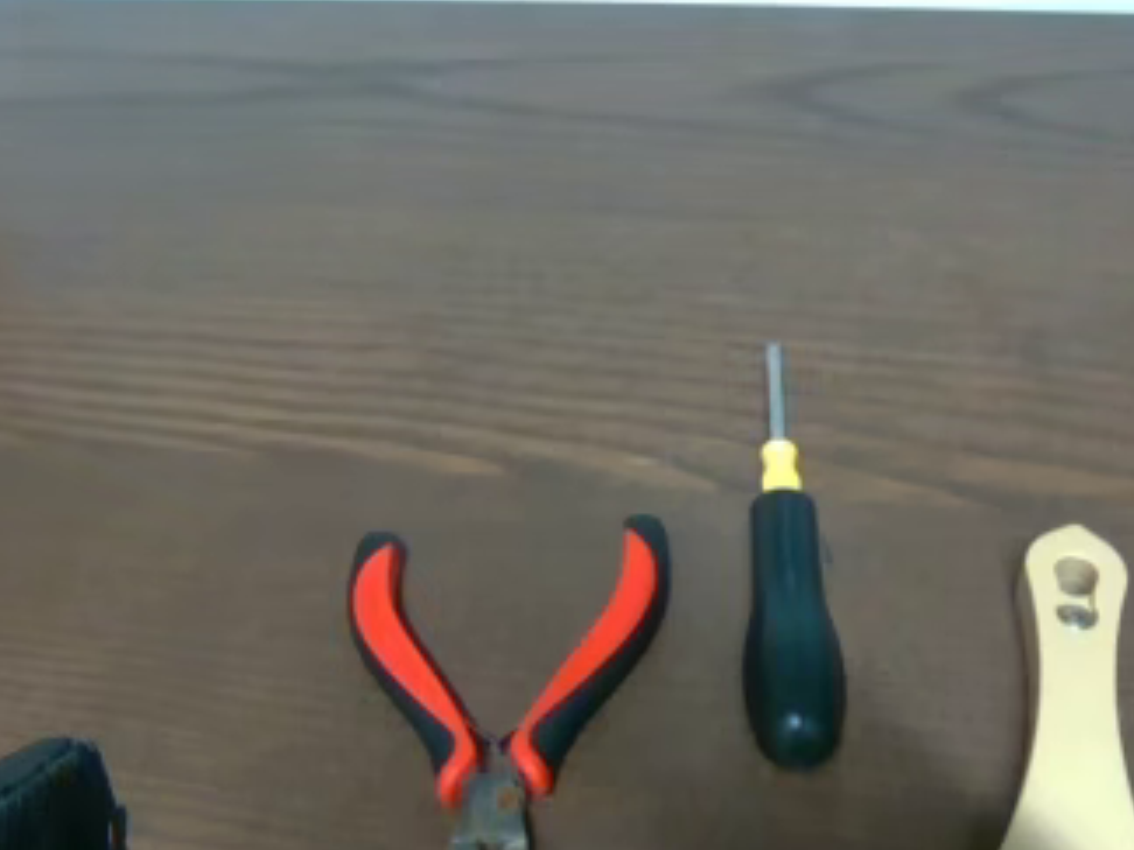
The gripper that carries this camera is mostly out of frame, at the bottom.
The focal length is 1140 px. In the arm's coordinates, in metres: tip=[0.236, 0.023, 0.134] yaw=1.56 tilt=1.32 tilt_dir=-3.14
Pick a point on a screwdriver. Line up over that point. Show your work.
Screwdriver: pixel (792, 655)
Where the gripper would land: below the picture
Error right in the picture ≈ 0.025 m
Error up in the picture ≈ 0.114 m
Picture right, in the arm's axes = (cos(yaw), sin(yaw)) = (cos(1.56), sin(1.56)) = (0.011, 1.000)
Picture up, in the arm's axes = (-sin(yaw), cos(yaw)) = (-1.000, 0.011)
Move = error right · picture right + error up · picture up = 0.025 · (0.011, 1.000) + 0.114 · (-1.000, 0.011) = (-0.114, 0.026) m
New position = tip + move = (0.236, 0.023) + (-0.114, 0.026) = (0.122, 0.049) m
Length of the move = √((-0.114)² + 0.026²) = 0.117 m
Lined up already (within 0.02 m)? 0.117 ≥ 0.02, so no
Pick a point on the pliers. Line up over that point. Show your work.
Pliers: pixel (498, 771)
Where the gripper would land: below the picture
Error right in the picture ≈ -0.043 m
Error up in the picture ≈ 0.091 m
Picture right, in the arm's axes = (cos(yaw), sin(yaw)) = (cos(1.56), sin(1.56)) = (0.011, 1.000)
Picture up, in the arm's axes = (-sin(yaw), cos(yaw)) = (-1.000, 0.011)
Move = error right · picture right + error up · picture up = -0.043 · (0.011, 1.000) + 0.091 · (-1.000, 0.011) = (-0.091, -0.042) m
New position = tip + move = (0.236, 0.023) + (-0.091, -0.042) = (0.145, -0.019) m
Length of the move = √((-0.091)² + (-0.042)²) = 0.100 m
Lined up already (within 0.02 m)? 0.100 ≥ 0.02, so no
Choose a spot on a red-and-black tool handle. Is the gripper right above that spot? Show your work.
Red-and-black tool handle: pixel (621, 631)
Where the gripper would land: below the picture
Error right in the picture ≈ -0.016 m
Error up in the picture ≈ 0.129 m
Picture right, in the arm's axes = (cos(yaw), sin(yaw)) = (cos(1.56), sin(1.56)) = (0.011, 1.000)
Picture up, in the arm's axes = (-sin(yaw), cos(yaw)) = (-1.000, 0.011)
Move = error right · picture right + error up · picture up = -0.016 · (0.011, 1.000) + 0.129 · (-1.000, 0.011) = (-0.129, -0.015) m
New position = tip + move = (0.236, 0.023) + (-0.129, -0.015) = (0.107, 0.008) m
Length of the move = √((-0.129)² + (-0.015)²) = 0.130 m
Lined up (within 0.02 m)? 0.130 ≥ 0.02, so no
